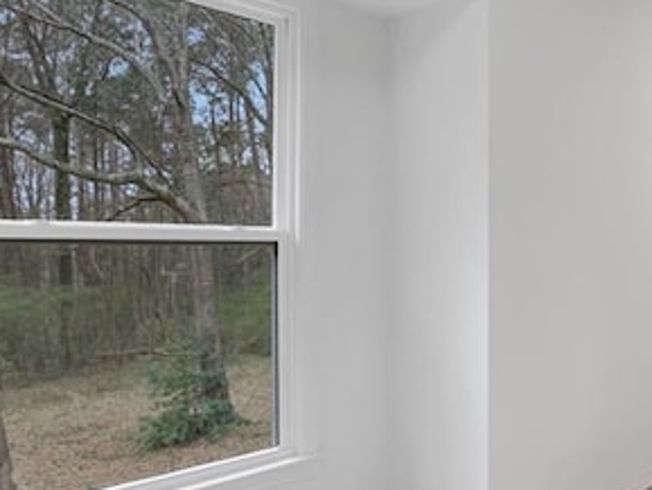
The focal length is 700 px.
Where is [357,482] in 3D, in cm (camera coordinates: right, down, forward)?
(14, 97, 289)

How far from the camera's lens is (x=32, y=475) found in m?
2.23

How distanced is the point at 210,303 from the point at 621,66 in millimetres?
2213

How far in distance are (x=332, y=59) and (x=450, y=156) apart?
0.60 m

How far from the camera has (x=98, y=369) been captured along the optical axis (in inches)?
93.7

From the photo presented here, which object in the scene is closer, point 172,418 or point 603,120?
point 172,418

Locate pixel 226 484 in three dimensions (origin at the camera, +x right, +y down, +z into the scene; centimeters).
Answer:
(-32, 82, 250)

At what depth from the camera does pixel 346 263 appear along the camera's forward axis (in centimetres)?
286

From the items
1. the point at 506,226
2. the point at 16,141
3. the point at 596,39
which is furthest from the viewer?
the point at 596,39

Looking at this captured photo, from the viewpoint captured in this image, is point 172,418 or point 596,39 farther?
point 596,39

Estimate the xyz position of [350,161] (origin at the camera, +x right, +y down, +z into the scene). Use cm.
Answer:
(11, -33, 287)

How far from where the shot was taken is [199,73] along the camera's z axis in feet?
8.53

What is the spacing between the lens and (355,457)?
114 inches

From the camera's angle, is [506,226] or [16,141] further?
[506,226]

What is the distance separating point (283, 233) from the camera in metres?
2.71

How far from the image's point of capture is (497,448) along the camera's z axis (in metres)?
2.59

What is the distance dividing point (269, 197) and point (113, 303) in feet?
2.22

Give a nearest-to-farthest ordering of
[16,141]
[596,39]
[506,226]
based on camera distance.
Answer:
[16,141] → [506,226] → [596,39]

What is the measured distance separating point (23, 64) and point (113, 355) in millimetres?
910

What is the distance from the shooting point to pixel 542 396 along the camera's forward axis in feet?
9.15

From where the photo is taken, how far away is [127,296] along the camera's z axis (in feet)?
7.95

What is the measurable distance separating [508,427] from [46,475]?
1556 millimetres

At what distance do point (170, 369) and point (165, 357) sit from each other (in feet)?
0.15
